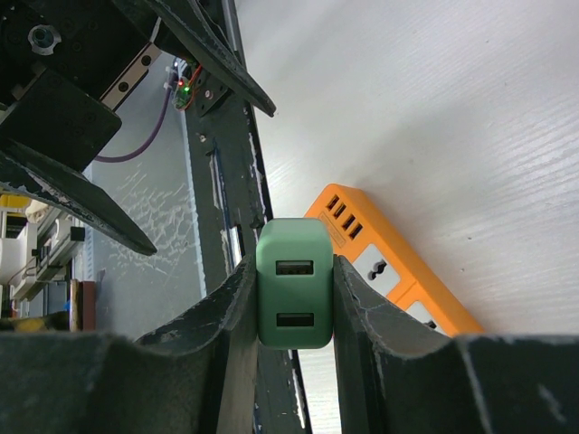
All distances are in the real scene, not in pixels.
Input: Can you estimate how far the spot at (285, 305) is from the spot at (387, 149)? Roughly is fine.
Output: 0.20 m.
Input: From where this photo was taken, how far away is the spot at (273, 37)? Roughly is fine.
Output: 0.42 m.
Input: which of the spot at (285, 305) and the spot at (387, 149) does the camera see from farther away
Output: The spot at (387, 149).
Input: How far away from the viewer does the spot at (316, 327) sit? Roughly is fine.
Output: 0.13 m.
Input: Which would the camera see as farther away: the spot at (491, 109) or the spot at (368, 114)?
Output: The spot at (368, 114).
Input: What's the range from the camera to the spot at (475, 59)? Roughly is fine.
Output: 0.26 m.
